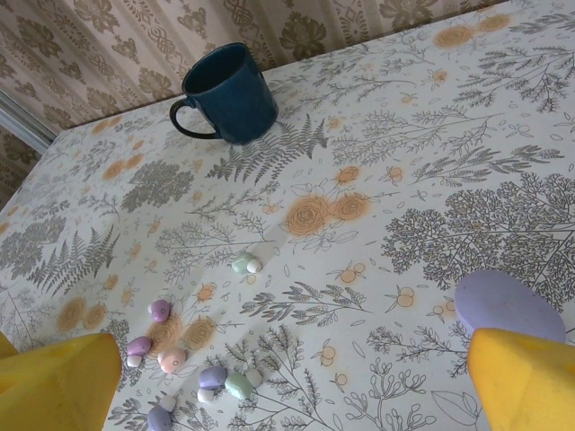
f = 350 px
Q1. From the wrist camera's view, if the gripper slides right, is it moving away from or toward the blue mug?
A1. Away from

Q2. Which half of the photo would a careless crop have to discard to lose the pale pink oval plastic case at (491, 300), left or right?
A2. Right

